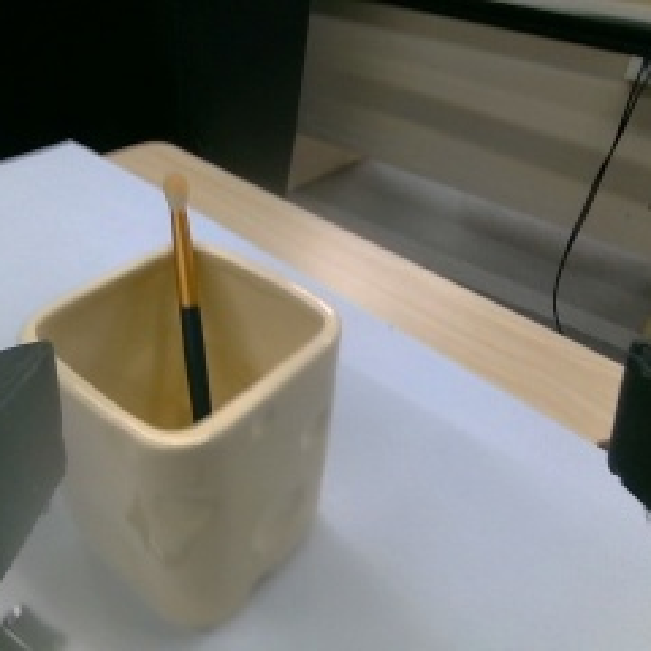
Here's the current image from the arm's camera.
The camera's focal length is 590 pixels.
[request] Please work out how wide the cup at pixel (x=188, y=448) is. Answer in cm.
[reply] Close to 12 centimetres.
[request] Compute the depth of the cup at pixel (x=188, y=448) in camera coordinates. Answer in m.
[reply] Depth: 0.15 metres.
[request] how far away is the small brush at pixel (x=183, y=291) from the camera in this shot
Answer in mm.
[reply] Maybe 215 millimetres.
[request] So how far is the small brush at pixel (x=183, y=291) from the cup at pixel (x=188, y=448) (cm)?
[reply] approx 8 centimetres
